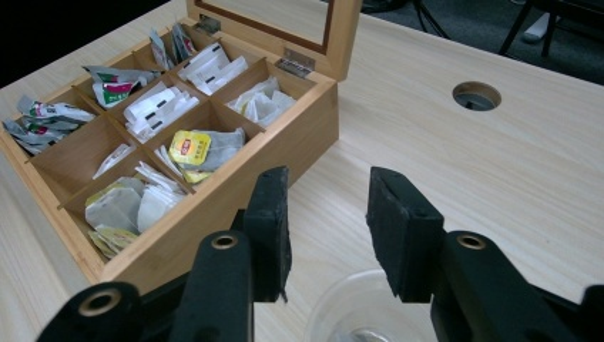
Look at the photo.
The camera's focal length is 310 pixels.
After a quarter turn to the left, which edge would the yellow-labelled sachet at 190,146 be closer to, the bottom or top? Bottom
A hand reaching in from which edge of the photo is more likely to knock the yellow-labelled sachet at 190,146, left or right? Left
